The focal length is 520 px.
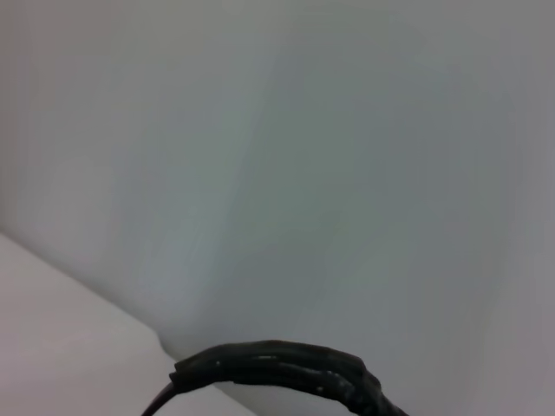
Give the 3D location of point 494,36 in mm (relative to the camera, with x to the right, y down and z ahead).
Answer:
(159, -130, 400)

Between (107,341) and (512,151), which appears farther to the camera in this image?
(107,341)

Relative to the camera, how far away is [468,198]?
1.349 feet

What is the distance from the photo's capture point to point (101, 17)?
25.88 inches

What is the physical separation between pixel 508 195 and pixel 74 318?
45.4 cm

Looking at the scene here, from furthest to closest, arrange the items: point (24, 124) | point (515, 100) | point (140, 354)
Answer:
point (24, 124), point (140, 354), point (515, 100)

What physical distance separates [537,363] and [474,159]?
15.7cm

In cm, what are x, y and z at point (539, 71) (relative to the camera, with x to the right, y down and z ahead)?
(18.4, -9.9, 38.1)

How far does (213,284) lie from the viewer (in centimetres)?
56.2

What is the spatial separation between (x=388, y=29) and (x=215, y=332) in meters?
0.34

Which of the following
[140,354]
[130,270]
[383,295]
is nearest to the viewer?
[383,295]

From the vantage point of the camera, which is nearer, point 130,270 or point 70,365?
point 70,365

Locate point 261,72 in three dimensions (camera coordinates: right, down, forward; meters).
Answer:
(-0.022, -0.137, 0.526)

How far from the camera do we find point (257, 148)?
529mm

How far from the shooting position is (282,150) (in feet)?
1.68

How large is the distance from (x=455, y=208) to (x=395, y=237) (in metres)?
0.06

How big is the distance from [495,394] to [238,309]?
0.830ft

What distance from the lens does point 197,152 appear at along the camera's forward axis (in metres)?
0.58

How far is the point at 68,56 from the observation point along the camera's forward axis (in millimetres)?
691

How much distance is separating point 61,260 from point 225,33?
380 mm

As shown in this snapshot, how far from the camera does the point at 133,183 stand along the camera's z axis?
2.073ft

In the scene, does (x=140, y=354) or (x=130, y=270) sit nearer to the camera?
(x=140, y=354)

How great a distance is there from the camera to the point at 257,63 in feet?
1.74
